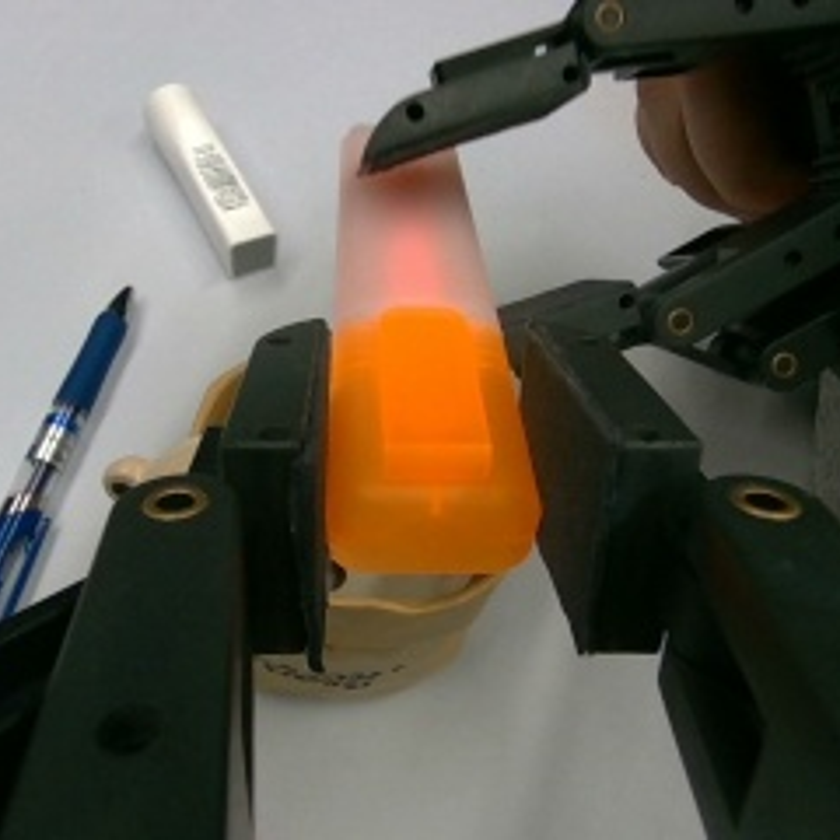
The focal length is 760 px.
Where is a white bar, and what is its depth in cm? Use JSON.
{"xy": [211, 155], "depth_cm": 29.4}
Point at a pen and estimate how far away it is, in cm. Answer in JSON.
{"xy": [54, 456], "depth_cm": 23.4}
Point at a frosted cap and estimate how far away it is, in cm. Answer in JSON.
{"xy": [404, 239], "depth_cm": 12.9}
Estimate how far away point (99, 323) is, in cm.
26.0
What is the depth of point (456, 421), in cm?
9.1
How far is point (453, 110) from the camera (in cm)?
14.0
